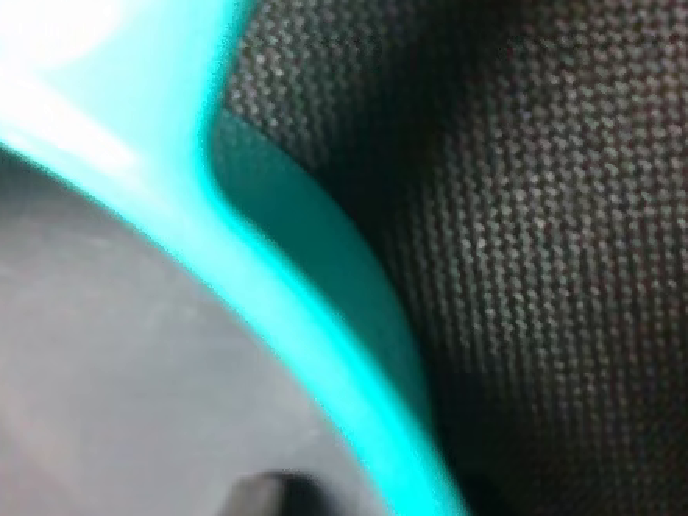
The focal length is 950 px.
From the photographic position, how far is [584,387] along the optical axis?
0.121 metres

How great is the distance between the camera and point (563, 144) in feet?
0.375

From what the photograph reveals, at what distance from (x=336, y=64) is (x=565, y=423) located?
5.4 centimetres

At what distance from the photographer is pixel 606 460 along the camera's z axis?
12.4 centimetres

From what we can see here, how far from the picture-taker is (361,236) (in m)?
0.117

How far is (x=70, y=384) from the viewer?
0.407 ft

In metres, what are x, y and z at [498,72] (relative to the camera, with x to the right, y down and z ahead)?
(0.018, -0.022, 0.113)

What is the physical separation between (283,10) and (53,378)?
0.056 metres

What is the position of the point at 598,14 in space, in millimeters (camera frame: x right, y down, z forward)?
(29, -28, 111)

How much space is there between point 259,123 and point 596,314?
0.157ft

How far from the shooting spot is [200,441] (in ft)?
0.405

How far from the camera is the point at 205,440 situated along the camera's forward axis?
0.123m

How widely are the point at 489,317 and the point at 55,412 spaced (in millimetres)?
58

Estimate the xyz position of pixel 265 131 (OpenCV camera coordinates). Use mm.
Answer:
(-9, -15, 115)

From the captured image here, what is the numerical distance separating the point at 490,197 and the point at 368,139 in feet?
0.054

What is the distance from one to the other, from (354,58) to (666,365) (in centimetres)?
5.5

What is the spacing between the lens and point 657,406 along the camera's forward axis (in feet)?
0.400

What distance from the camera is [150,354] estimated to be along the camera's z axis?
0.121 meters
